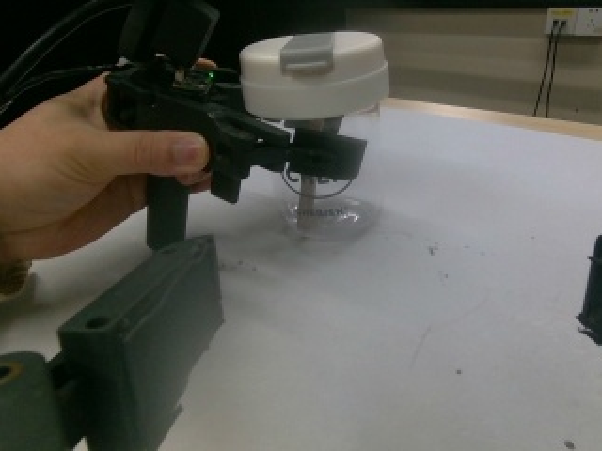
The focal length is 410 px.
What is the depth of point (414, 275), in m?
0.231
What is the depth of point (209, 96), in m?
0.227
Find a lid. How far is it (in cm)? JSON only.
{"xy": [313, 76], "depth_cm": 20.0}
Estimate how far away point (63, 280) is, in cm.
24.7
